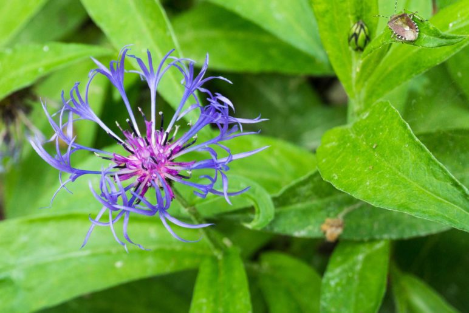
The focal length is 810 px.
Looking at the picture, what's the actual width of the purple flower center at <151, 158>? Approximately 0.021 meters.
Grasp planning: width of the green foliage at <395, 164>? Maybe 0.020 meters.
To pick up the blue flower at <148, 146>, how wide is it across? It measures about 0.056 meters.
From the camera's point of view, is the blue flower at <148, 146> or the stem at <355, 99> farther away? The stem is farther.
